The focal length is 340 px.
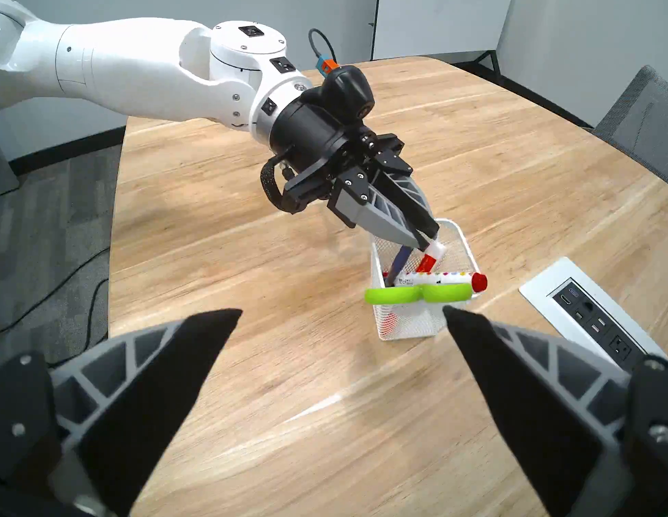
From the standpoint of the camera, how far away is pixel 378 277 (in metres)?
0.328

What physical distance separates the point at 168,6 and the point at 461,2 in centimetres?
183.0

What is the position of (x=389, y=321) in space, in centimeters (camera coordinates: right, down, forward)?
(5.6, 6.5, 34.2)

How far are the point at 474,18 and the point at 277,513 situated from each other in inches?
111.65

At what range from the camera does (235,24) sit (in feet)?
0.979

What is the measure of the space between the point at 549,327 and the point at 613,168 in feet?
1.683

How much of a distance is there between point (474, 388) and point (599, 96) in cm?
259.8

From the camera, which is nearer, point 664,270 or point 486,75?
point 664,270

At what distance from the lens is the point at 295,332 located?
1.249 ft

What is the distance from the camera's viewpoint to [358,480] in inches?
11.51

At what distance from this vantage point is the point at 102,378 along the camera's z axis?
0.222ft

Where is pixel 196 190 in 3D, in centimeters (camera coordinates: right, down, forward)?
(-22.3, -10.9, 52.4)

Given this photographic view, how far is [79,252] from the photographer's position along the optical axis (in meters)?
1.341

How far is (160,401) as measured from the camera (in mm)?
79

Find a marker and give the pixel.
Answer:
(443, 279)

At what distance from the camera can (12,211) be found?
4.818 feet

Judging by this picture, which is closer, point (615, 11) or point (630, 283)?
point (630, 283)
